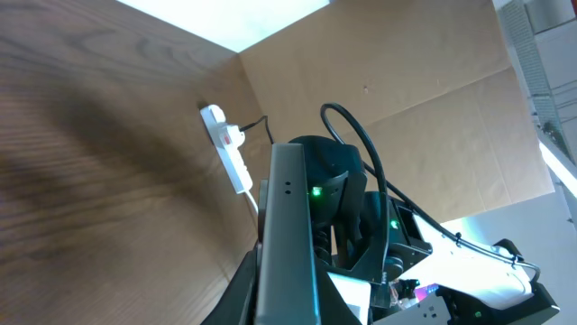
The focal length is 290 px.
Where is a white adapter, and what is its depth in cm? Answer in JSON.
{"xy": [227, 136], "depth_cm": 63.6}
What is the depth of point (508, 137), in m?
0.875
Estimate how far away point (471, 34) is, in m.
0.857
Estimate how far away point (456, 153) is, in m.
0.913
